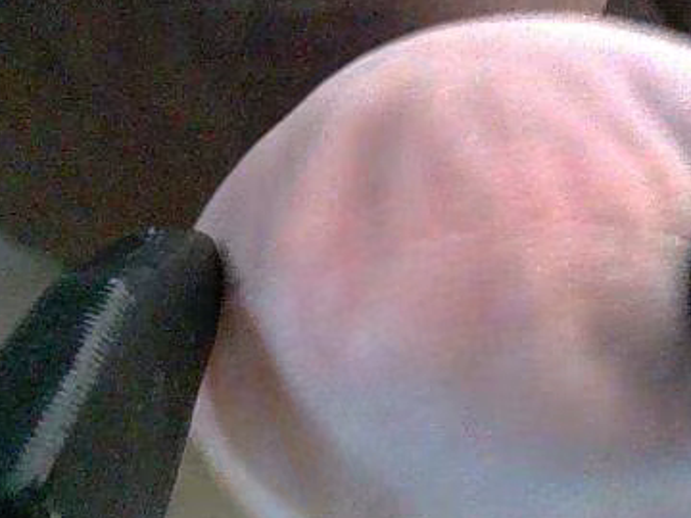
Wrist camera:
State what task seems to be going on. gripping or handling a rounded, pale pinkish object
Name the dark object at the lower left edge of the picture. a gripper finger
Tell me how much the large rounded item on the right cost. I can't tell its price from a photo.
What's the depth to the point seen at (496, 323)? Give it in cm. 9.0
